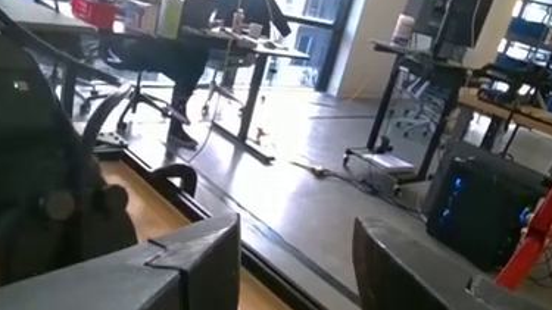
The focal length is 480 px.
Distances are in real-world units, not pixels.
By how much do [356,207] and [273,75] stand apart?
2365mm

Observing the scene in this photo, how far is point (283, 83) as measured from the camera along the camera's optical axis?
5262 mm

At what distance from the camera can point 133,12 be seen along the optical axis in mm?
2512

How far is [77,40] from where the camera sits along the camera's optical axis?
1156 millimetres

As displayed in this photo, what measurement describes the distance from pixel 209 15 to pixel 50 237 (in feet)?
9.38

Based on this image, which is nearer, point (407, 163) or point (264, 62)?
point (264, 62)

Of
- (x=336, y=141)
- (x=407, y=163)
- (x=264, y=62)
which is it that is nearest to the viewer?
(x=264, y=62)

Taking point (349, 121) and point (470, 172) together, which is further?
point (349, 121)

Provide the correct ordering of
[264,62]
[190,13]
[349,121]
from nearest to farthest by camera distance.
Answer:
[190,13] → [264,62] → [349,121]

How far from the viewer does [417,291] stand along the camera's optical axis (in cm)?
7.4

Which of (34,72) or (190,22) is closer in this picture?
(34,72)

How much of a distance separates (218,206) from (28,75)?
242.0cm

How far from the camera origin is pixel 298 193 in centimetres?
310.8

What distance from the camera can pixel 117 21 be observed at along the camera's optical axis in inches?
98.13

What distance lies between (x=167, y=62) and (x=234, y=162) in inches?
32.71

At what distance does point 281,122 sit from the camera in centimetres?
437.2

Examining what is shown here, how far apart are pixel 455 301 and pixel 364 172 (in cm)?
366.6

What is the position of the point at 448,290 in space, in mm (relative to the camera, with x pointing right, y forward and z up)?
(25, 70, -20)

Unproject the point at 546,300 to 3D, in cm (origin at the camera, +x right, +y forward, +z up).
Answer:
(143.7, 258.6, -77.5)

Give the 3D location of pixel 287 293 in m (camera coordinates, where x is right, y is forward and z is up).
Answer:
(0.014, 0.593, -0.171)

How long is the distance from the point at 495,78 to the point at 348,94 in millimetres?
2336

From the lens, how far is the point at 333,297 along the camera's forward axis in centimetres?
215.0

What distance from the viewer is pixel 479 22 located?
315.7 centimetres
